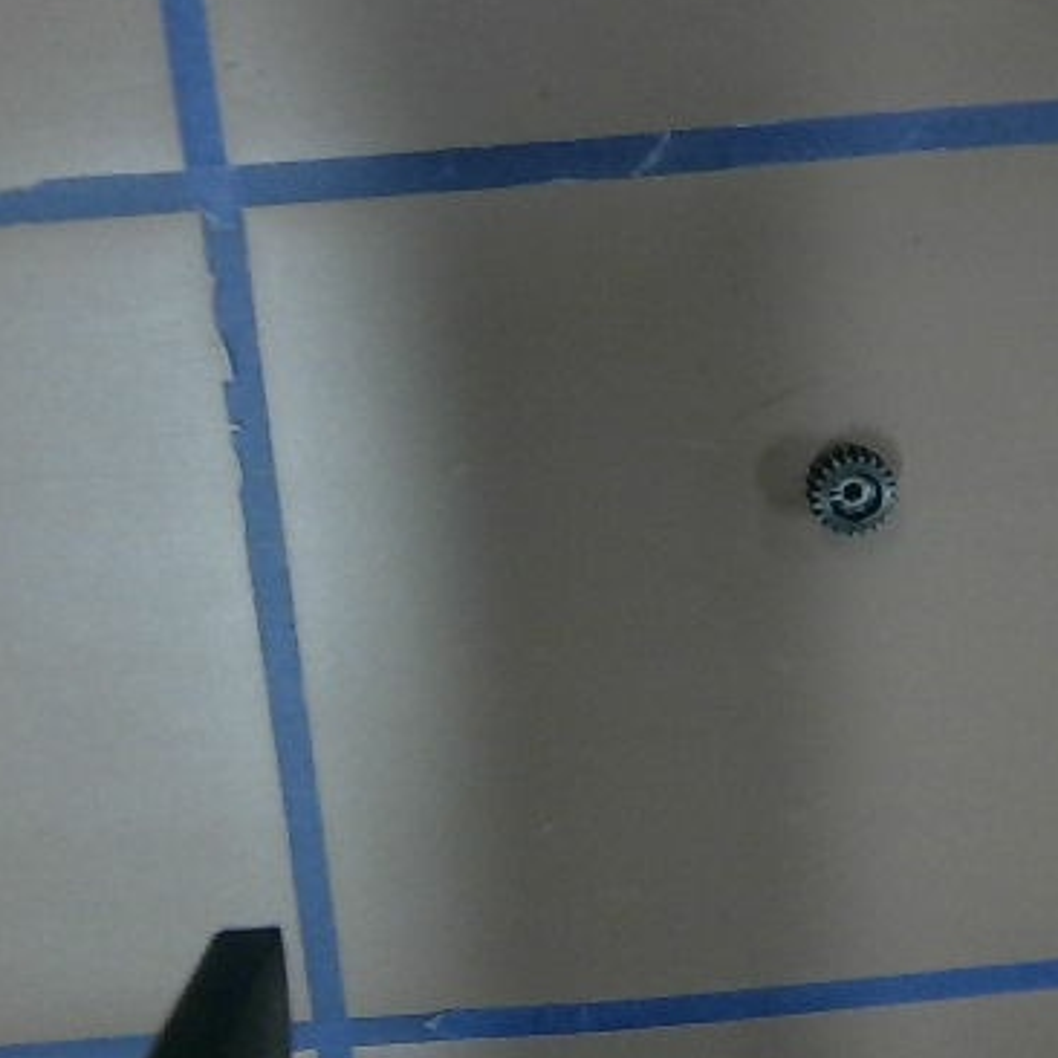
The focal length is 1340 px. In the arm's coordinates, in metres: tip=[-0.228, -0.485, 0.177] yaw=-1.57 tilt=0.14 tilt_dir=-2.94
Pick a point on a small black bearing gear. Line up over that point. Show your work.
Small black bearing gear: pixel (848, 478)
Where the gripper would land: (613, 508)
Offset right in the image ≈ 0.058 m
Offset up in the image ≈ 0.008 m
Image right, in the arm's axes = (cos(yaw), sin(yaw)) = (cos(-1.57), sin(-1.57)) = (0.001, -1.000)
Image up, in the arm's axes = (-sin(yaw), cos(yaw)) = (1.000, 0.001)
Move = offset right × image right + offset up × image up = 0.058 × (0.001, -1.000) + 0.008 × (1.000, 0.001) = (0.008, -0.058) m
Goal = tip + move = (-0.228, -0.485) + (0.008, -0.058) = (-0.220, -0.543) m
Length of the move = √(0.008² + (-0.058)²) = 0.059 m
Already lined up (within 0.02 m)? 0.059 ≥ 0.02, so no
